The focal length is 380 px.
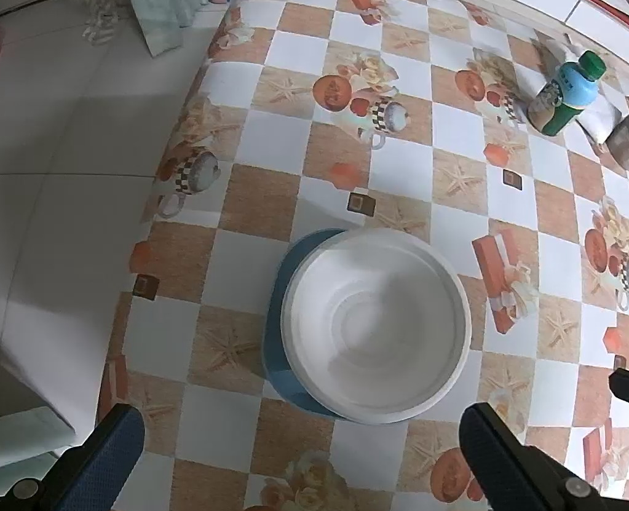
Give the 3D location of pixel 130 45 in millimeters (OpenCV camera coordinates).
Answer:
(-643, -779, 1089)

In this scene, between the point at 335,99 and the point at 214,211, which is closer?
the point at 214,211

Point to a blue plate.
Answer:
(276, 323)

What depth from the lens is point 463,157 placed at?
14.41 inches

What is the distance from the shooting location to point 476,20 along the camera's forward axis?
1.455 feet

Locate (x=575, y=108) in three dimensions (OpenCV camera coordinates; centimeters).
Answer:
(29.0, -17.4, 32.6)

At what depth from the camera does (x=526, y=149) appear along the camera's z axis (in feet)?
1.242

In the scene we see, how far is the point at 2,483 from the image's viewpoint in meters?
0.445

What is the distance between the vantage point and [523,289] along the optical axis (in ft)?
1.078

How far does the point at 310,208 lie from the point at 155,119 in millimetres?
880

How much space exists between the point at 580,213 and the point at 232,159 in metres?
0.388

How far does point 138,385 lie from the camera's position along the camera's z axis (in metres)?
0.274

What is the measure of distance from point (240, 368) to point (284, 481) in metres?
0.102

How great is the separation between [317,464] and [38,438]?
73.2 centimetres

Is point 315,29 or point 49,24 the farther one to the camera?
point 49,24

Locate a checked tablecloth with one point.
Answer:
(464, 139)

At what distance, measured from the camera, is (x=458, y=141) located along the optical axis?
37.2 cm

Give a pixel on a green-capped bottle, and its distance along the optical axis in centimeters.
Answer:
(565, 93), 31.9 centimeters

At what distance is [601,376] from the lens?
0.307 meters

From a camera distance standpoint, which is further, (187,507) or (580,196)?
(580,196)
